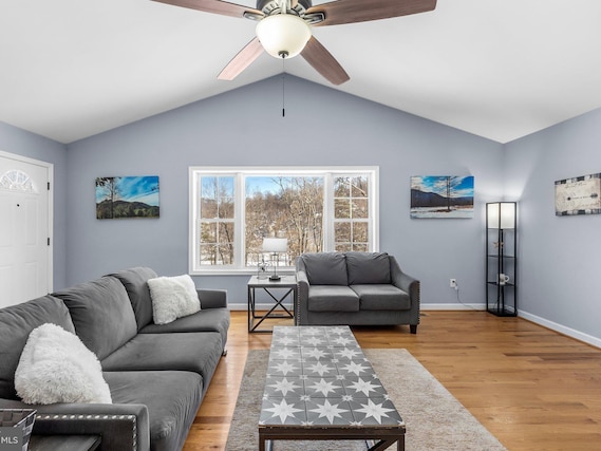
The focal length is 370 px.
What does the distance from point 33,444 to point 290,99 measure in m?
4.70

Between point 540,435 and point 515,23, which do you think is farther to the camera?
point 515,23

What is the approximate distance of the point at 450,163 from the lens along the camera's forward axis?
5190 millimetres

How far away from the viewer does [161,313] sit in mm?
2892

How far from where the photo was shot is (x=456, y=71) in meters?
3.70

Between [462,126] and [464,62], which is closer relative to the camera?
[464,62]

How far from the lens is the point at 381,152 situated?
5.15 m

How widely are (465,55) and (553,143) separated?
5.85 ft

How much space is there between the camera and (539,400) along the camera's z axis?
8.48 feet

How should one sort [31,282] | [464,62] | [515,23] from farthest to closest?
[31,282] > [464,62] > [515,23]

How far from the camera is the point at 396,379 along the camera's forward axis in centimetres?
286

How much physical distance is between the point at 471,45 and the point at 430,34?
0.37 meters

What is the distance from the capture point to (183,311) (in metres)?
3.06

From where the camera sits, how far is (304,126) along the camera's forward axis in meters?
5.11

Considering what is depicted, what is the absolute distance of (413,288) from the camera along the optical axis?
4115 millimetres

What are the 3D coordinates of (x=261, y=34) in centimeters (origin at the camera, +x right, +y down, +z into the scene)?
(-21, -102, 195)

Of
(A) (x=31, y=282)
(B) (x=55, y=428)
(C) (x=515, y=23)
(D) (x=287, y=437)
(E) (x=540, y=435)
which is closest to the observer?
(B) (x=55, y=428)

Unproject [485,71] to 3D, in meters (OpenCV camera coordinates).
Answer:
(1.77, -1.48, 3.57)

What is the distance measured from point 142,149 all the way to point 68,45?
2.05 meters

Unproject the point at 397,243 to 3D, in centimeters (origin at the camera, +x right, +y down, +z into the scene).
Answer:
(136, 25, 518)

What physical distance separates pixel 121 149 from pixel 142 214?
0.95 meters

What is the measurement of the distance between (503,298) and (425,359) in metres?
2.34

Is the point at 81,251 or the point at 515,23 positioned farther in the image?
the point at 81,251
